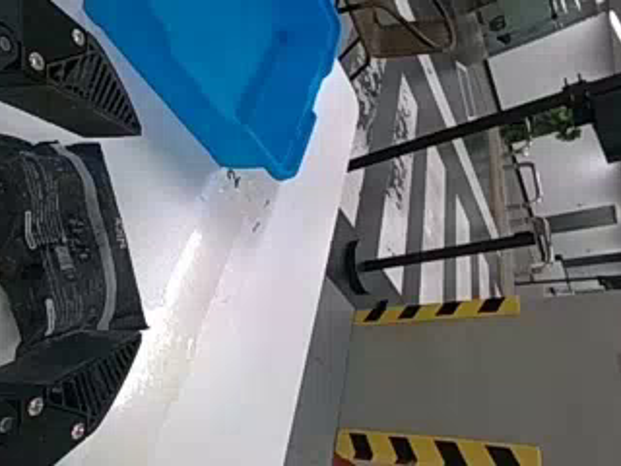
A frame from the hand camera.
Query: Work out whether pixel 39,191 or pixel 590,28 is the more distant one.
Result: pixel 590,28
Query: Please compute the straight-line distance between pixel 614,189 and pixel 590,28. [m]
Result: around 2.39 meters
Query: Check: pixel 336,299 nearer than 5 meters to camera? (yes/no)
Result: yes
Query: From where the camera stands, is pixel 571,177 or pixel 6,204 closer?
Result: pixel 6,204
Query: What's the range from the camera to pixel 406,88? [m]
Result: around 3.94 meters
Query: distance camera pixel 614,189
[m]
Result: around 6.64 meters
